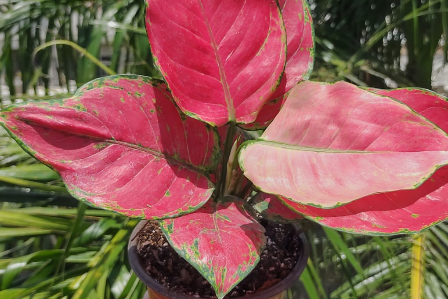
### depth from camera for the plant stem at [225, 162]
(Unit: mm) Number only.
391

